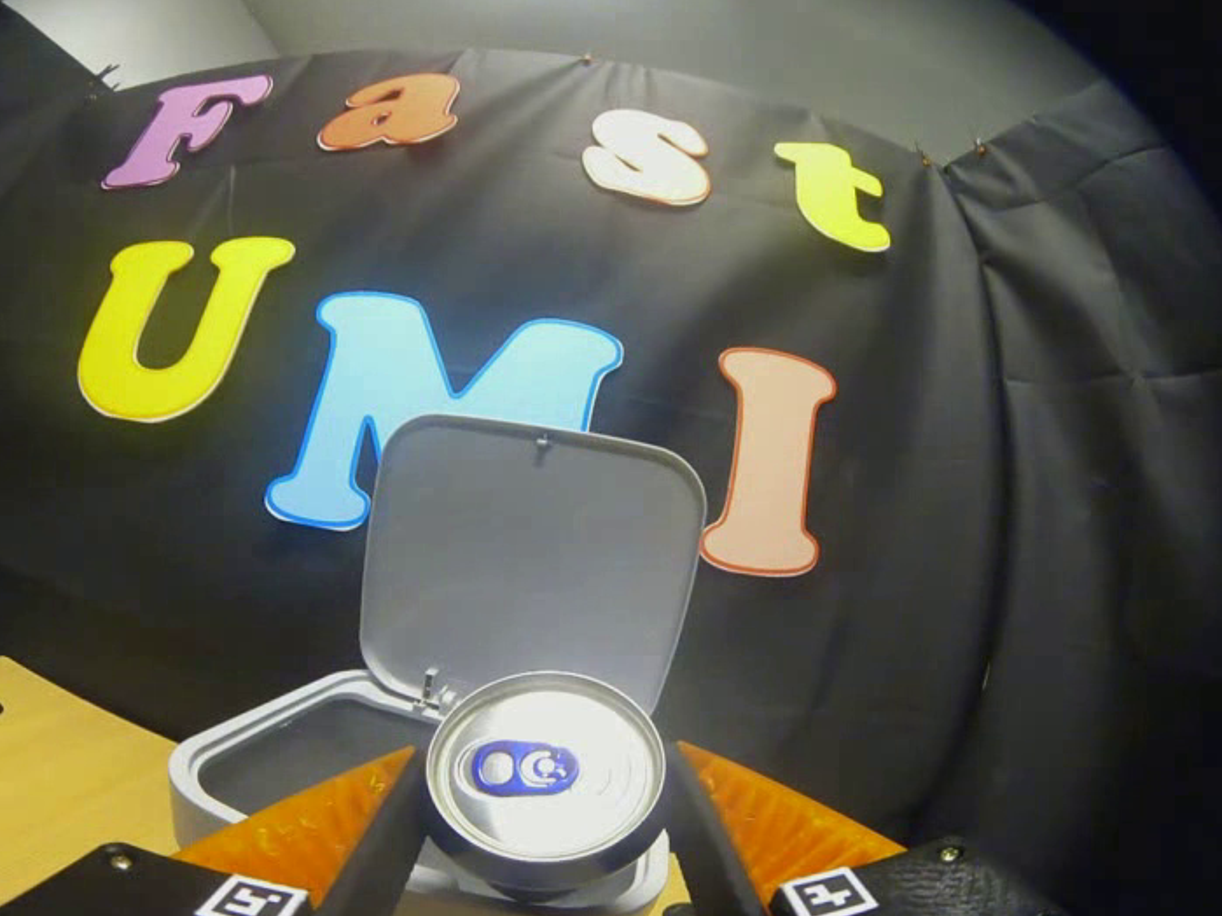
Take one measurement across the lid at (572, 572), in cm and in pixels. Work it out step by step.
Real span ≈ 19.5 cm
Opposite edges: (368, 545), (691, 588)
Apparent span = √((691 - 368)² + (588 - 545)²) = 326 px
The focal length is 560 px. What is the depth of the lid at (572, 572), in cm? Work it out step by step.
Distance from the camera = focal length × real span / apparent span = 560 × 19.5 / 326 = 33.5 cm
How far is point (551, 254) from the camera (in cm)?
61.6
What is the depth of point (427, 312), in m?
0.597
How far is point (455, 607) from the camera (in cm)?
32.6
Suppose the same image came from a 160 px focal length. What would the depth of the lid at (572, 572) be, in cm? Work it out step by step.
Distance from the camera = focal length × real span / apparent span = 160 × 19.5 / 326 = 9.6 cm
